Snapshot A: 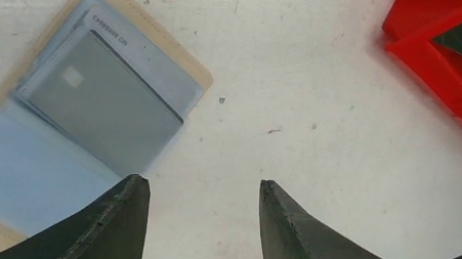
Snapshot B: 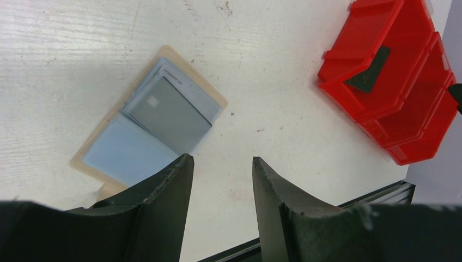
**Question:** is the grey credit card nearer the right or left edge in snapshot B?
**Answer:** left

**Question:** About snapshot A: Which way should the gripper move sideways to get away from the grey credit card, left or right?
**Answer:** right

